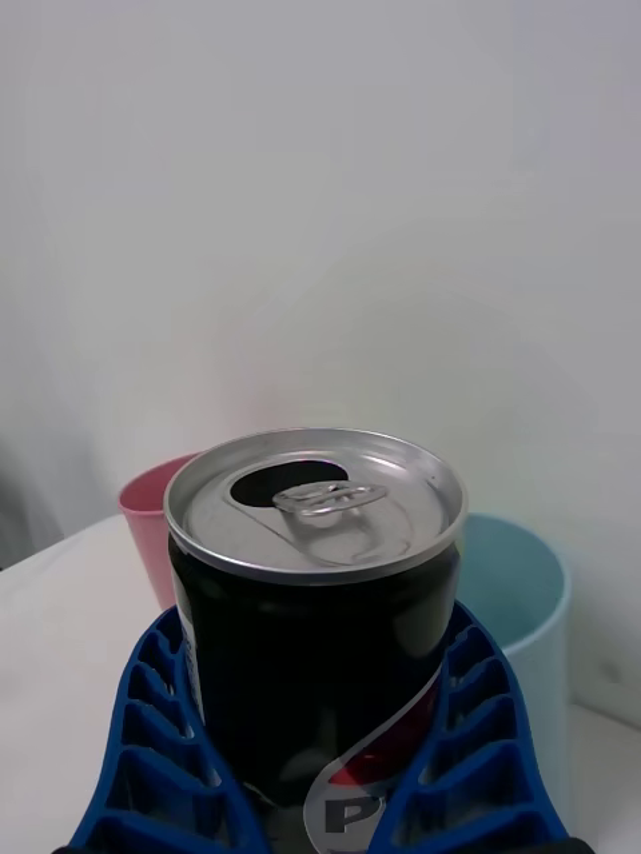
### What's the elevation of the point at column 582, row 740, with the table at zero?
Its height is 0.0 cm.

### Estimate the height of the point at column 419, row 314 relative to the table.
Its height is 36.6 cm.

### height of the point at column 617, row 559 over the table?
It's 16.5 cm up.

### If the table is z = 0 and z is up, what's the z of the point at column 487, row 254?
Its height is 40.6 cm.

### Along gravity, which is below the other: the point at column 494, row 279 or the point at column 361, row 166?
It's the point at column 494, row 279.

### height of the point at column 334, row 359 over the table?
It's 32.8 cm up.

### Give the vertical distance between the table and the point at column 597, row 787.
It's 0.0 cm up.

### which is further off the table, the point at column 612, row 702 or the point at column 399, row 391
The point at column 399, row 391 is higher.

